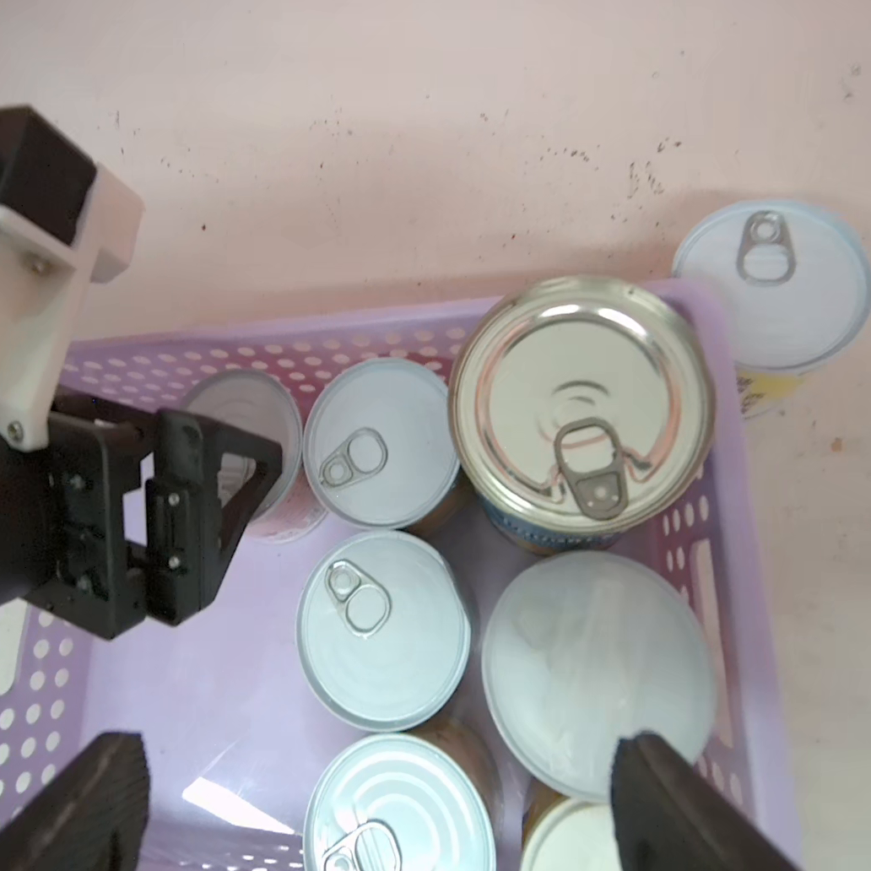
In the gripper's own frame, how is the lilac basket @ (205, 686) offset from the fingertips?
Left 0.103 m, down 0.165 m and forward 0.162 m
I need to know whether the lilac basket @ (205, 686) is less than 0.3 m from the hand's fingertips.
Yes
